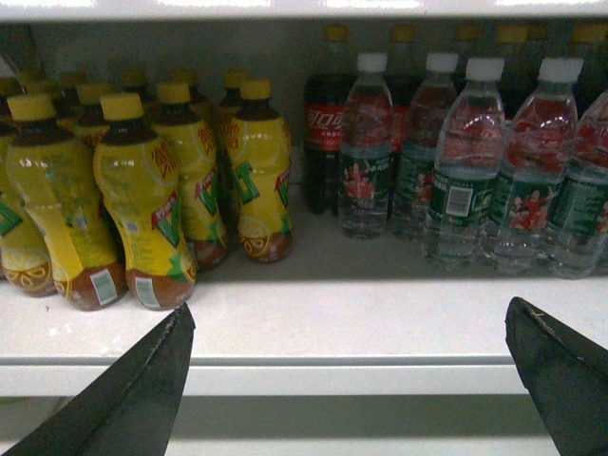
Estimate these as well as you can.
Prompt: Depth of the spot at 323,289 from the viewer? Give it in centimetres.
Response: ~42.2 centimetres

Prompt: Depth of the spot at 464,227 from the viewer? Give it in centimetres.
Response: ~41.6 centimetres

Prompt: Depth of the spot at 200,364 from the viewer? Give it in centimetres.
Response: ~34.1 centimetres

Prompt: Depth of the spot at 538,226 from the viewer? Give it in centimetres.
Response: ~40.2 centimetres

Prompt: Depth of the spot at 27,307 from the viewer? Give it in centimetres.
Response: ~39.1 centimetres

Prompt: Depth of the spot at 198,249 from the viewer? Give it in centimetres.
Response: ~42.2 centimetres

